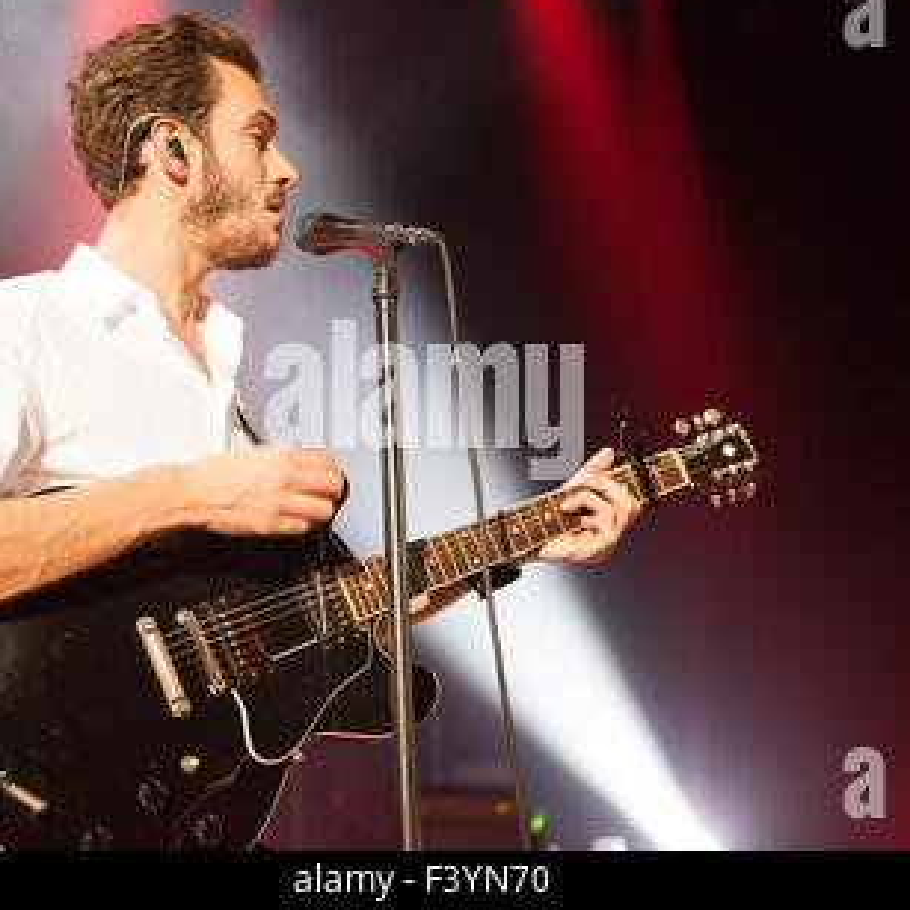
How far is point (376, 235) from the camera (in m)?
2.129
